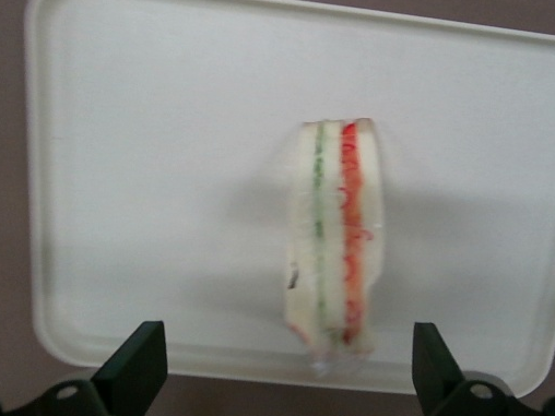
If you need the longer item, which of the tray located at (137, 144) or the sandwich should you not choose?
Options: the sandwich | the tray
the sandwich
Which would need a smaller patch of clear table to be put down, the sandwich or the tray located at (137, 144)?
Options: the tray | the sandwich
the sandwich
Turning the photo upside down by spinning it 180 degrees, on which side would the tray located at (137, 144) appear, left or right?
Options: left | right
right
